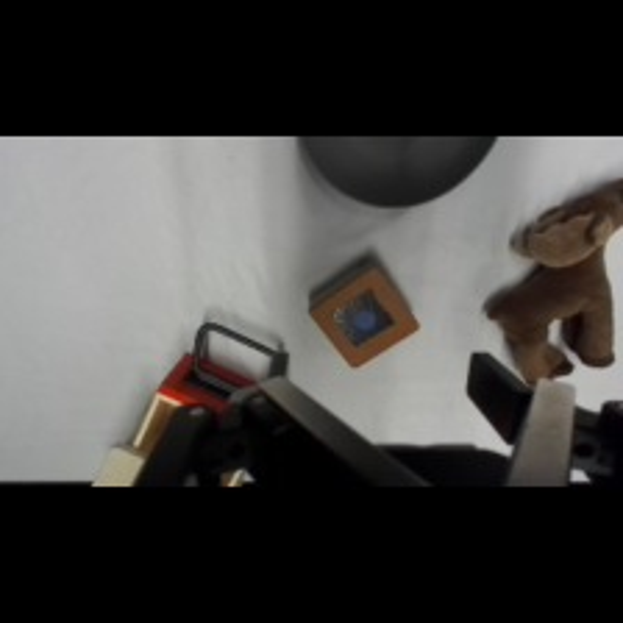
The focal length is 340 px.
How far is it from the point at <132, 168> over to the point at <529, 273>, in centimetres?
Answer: 43.5
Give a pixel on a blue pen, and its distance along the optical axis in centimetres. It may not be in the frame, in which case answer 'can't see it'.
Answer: can't see it
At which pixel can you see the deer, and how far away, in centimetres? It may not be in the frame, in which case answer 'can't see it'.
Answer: <563, 285>, 33.1cm
